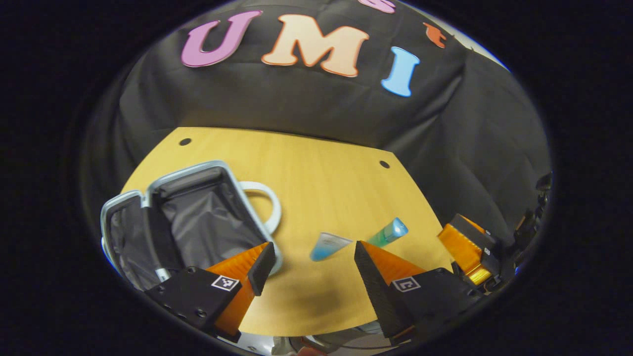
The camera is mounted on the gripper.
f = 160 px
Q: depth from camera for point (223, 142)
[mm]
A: 512 mm
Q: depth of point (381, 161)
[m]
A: 0.679 m
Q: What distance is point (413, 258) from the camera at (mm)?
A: 344 mm
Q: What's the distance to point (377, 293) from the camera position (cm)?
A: 7.0 cm
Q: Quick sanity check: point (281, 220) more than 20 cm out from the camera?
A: yes
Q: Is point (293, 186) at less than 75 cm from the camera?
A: yes
